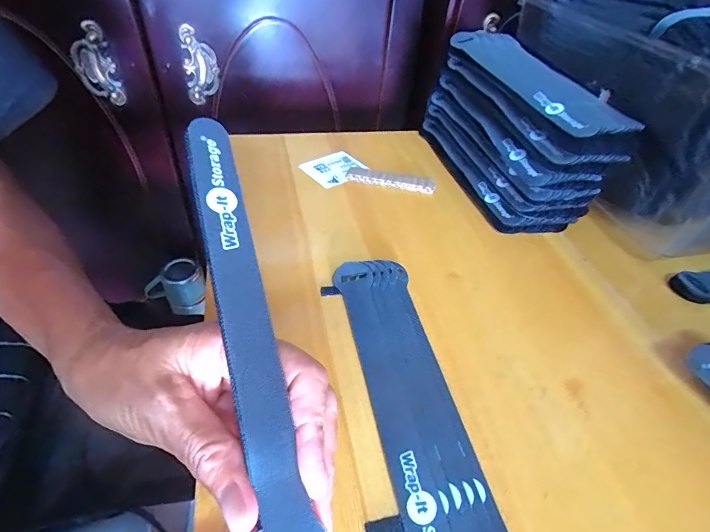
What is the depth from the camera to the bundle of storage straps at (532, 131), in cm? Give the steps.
Opposite edges: (450, 37), (630, 158)
Actual size parallel to the image plane ≈ 20.8 cm
Apparent size = √((630 - 450)² + (158 - 37)²) = 217 px
Focal length ≈ 390 px
Distance = focal length × actual size / apparent size = 390 × 20.8 / 217 = 37.4 cm
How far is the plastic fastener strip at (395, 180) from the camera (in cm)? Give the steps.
Opposite edges: (346, 172), (435, 187)
Actual size parallel to the image plane ≈ 8.8 cm
Apparent size = √((435 - 346)² + (187 - 172)²) = 90 px
Distance = focal length × actual size / apparent size = 390 × 8.8 / 90 = 38.1 cm
